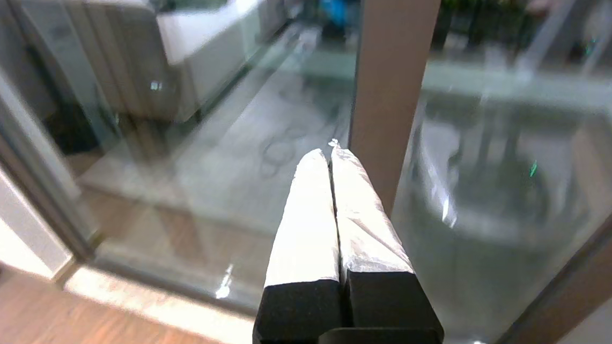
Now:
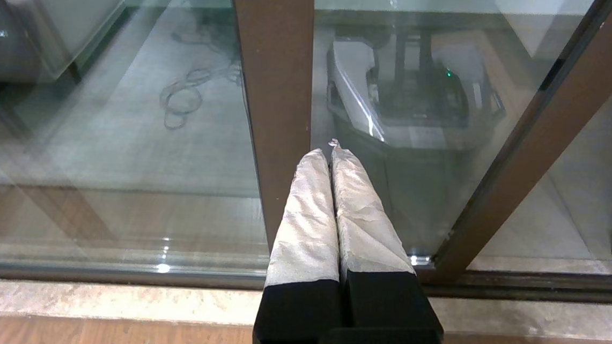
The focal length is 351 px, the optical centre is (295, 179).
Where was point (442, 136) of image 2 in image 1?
[516, 231]
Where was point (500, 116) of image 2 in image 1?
[581, 221]
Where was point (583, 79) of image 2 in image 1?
out of view
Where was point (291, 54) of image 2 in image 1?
[380, 136]
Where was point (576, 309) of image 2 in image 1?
out of view
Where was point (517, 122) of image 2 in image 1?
[602, 228]
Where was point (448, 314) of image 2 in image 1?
out of view
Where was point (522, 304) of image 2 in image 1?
out of view
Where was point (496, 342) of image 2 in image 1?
out of view
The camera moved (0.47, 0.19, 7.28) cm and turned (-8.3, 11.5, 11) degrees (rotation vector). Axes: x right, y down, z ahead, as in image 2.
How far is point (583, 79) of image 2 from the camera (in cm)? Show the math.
Same point in image 1: out of view, so can't triangulate
Depth: about 46.0 cm
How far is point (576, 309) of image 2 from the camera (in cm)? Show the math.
Same point in image 1: out of view, so can't triangulate
Depth: about 100.7 cm
